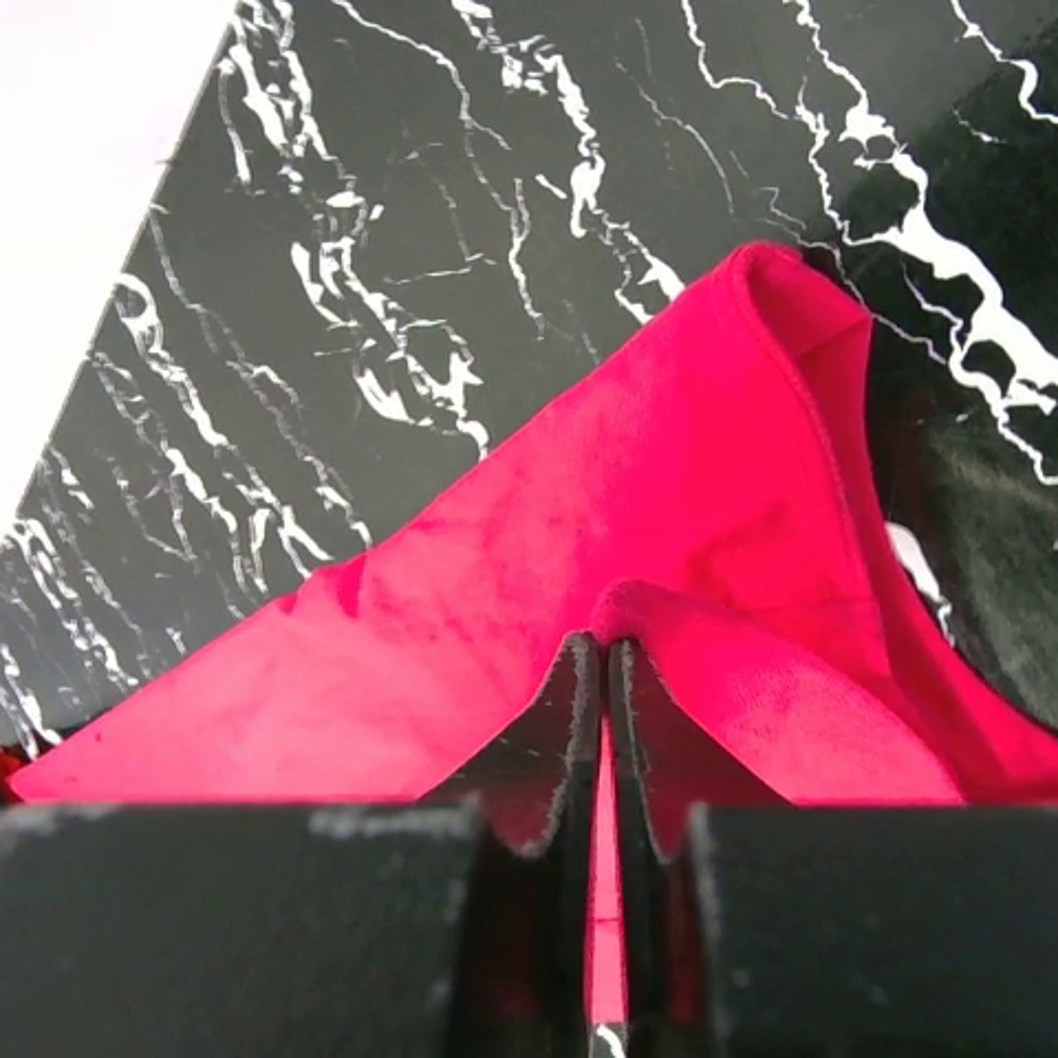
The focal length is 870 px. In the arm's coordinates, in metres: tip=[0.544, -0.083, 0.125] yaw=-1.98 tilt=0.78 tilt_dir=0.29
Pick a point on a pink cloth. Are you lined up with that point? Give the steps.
Pink cloth: at (686, 508)
Spot straight below the gripper: (671, 606)
Gap right in the picture ≈ -0.029 m
Gap up in the picture ≈ 0.003 m
Picture right, in the arm's axes = (cos(yaw), sin(yaw)) = (cos(-1.98), sin(-1.98)) = (-0.398, -0.917)
Picture up, in the arm's axes = (-sin(yaw), cos(yaw)) = (0.917, -0.398)
Move = gap right × picture right + gap up × picture up = -0.029 × (-0.398, -0.917) + 0.003 × (0.917, -0.398) = (0.014, 0.025) m
Target = tip + move = (0.544, -0.083) + (0.014, 0.025) = (0.558, -0.058) m
Distance to move = √(0.014² + 0.025²) = 0.029 m
Lined up (within 0.02 m)? 0.029 ≥ 0.02, so no
